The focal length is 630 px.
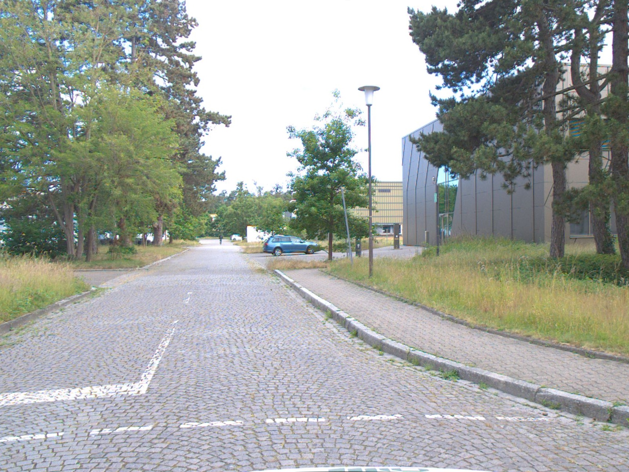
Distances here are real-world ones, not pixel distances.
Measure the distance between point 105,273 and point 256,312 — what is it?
17.4m

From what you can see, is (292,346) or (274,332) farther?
(274,332)

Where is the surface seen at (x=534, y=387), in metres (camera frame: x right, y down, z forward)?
(2.28, 1.50, 6.50)

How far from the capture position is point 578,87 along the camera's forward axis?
19961 mm

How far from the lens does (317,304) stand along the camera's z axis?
15032 mm

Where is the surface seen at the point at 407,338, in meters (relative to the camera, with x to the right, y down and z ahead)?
(1.36, 1.44, 9.31)

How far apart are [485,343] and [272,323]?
4.23 m

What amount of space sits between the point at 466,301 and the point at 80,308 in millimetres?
9361

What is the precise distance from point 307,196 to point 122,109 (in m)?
9.51

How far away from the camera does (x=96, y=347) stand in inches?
373

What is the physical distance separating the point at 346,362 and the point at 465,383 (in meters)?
1.64

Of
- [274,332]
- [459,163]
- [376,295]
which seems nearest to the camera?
[274,332]

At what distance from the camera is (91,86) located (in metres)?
33.4

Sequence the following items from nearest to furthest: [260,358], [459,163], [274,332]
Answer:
[260,358] < [274,332] < [459,163]

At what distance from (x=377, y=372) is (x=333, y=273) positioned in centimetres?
1534

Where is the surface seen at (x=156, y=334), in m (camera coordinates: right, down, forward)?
(-2.50, 1.49, 10.20)

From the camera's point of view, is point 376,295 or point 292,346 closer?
point 292,346

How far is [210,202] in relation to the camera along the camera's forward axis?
77.8m

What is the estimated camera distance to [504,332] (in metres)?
9.22

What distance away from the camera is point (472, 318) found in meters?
10.2

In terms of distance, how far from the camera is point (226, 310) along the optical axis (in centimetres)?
1349

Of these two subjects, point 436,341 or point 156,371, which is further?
point 436,341

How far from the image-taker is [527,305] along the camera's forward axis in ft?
32.7
